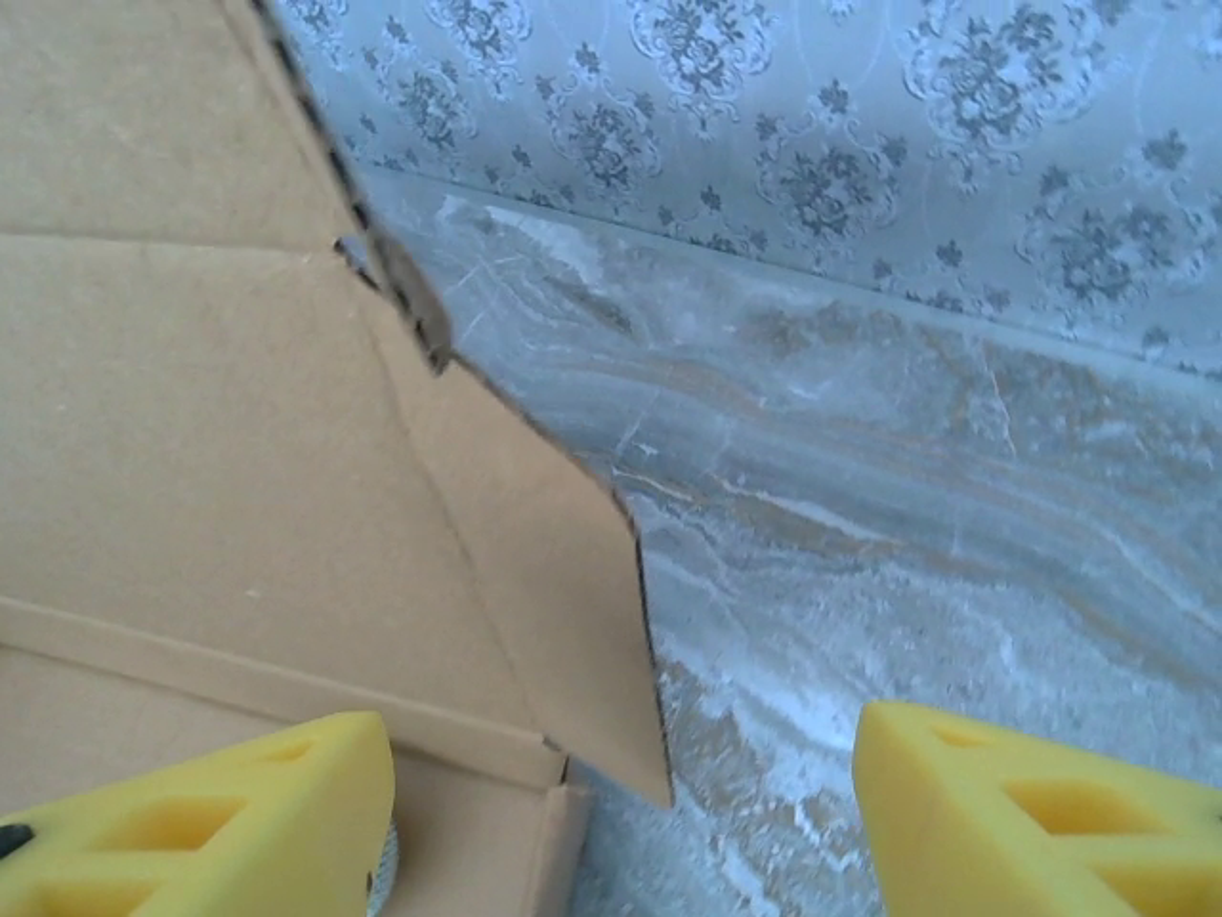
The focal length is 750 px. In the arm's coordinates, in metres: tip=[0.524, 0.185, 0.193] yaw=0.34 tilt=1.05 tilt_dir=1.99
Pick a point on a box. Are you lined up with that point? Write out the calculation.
Box: at (281, 514)
Where the gripper would land, going straight down: (701, 878)
Gap right in the image ≈ -0.076 m
Gap up in the image ≈ 0.057 m
Image right, in the arm's axes = (cos(yaw), sin(yaw)) = (cos(0.34), sin(0.34)) = (0.943, 0.333)
Image up, in the arm's axes = (-sin(yaw), cos(yaw)) = (-0.333, 0.943)
Move = gap right × image right + gap up × image up = -0.076 × (0.943, 0.333) + 0.057 × (-0.333, 0.943) = (-0.091, 0.028) m
Goal = tip + move = (0.524, 0.185) + (-0.091, 0.028) = (0.433, 0.213) m
Distance to move = √((-0.091)² + 0.028²) = 0.095 m
Lined up (within 0.02 m)? 0.095 ≥ 0.02, so no
